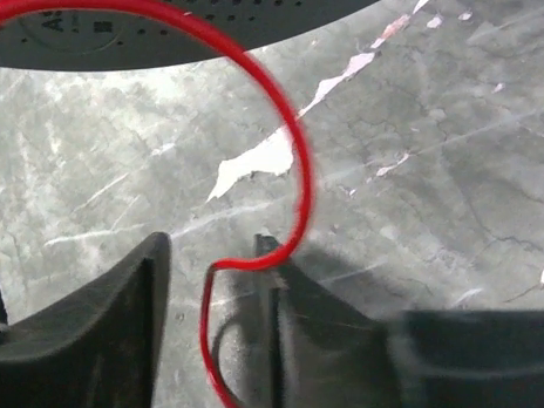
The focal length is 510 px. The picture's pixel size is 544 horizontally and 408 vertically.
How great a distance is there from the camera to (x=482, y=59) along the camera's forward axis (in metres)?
0.151

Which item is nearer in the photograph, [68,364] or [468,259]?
[68,364]

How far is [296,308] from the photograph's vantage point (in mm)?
90

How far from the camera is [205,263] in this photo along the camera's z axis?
0.171m

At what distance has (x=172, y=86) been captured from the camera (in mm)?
203

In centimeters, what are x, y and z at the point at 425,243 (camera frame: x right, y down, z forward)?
(4.1, 1.1, 14.2)

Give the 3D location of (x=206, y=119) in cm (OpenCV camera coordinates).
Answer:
(-2.5, -3.2, 19.0)

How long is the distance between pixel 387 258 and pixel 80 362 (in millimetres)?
95

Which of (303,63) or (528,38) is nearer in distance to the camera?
(528,38)

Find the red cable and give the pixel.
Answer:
[113,1]

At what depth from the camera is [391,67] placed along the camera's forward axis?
0.163 meters

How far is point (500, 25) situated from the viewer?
0.151m

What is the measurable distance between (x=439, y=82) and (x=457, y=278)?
0.191 feet

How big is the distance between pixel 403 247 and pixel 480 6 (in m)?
0.077

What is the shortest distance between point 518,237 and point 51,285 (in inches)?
6.58

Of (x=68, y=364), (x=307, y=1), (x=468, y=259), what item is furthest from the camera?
(x=468, y=259)

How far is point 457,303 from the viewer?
134mm

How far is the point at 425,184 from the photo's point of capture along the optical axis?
14.7 cm
